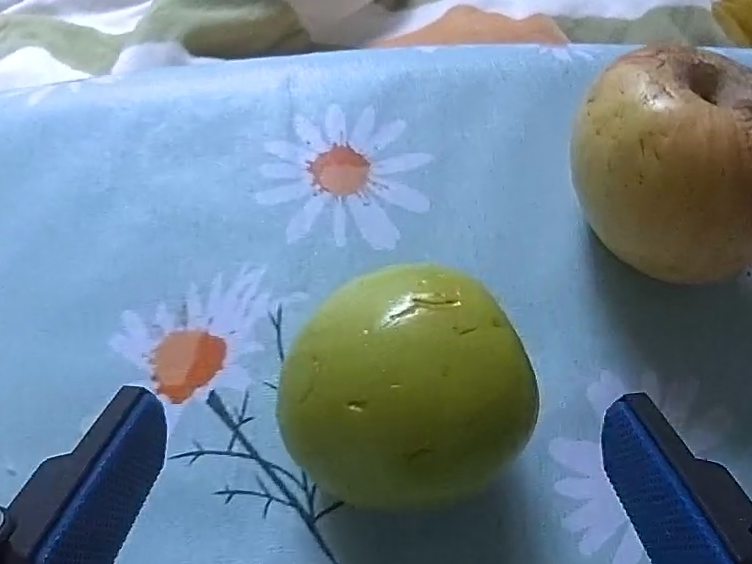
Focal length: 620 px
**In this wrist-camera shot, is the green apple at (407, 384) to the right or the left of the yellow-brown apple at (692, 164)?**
Left

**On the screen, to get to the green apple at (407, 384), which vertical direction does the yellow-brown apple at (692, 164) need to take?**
Down

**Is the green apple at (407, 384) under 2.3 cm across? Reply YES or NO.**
NO

